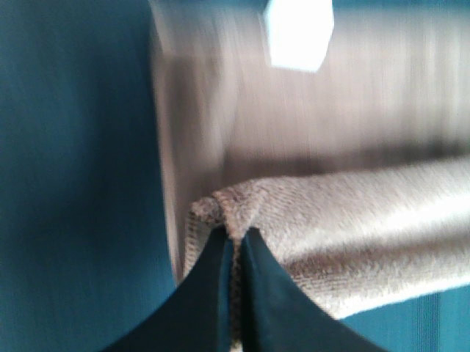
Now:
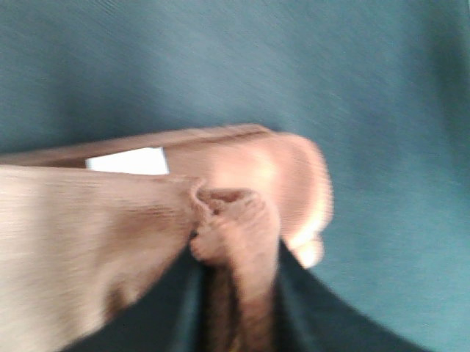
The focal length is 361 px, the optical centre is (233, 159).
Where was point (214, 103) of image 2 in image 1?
out of view
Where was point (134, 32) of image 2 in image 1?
out of view
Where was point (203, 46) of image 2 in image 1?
out of view
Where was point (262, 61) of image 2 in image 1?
out of view
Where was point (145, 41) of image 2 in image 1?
out of view
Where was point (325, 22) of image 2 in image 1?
out of view
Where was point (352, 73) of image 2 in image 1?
out of view
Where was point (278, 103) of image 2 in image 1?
out of view
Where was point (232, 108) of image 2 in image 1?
out of view
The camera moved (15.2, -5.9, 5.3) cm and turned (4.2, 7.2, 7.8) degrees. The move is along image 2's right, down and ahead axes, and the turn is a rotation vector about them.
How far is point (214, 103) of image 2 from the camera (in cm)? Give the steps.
In image 1: out of view, so can't triangulate
Depth by eye ≈ 22.0 cm
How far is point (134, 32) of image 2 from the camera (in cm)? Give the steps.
In image 1: out of view, so can't triangulate
Depth by eye ≈ 20.0 cm
